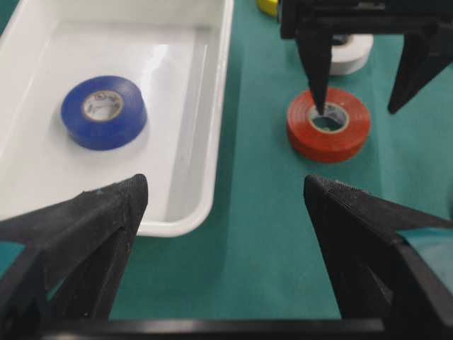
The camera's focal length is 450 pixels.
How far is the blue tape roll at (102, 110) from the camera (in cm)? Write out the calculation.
True size ≈ 7.2 cm
Opposite edges: (65, 125), (143, 101)
Apparent size = √((143 - 65)² + (125 - 101)²) = 82 px
Depth = focal length × true size / apparent size = 450 × 7.2 / 82 = 39.5 cm
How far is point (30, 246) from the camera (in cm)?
9.6
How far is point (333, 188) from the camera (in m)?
0.138
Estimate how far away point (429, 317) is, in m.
0.085
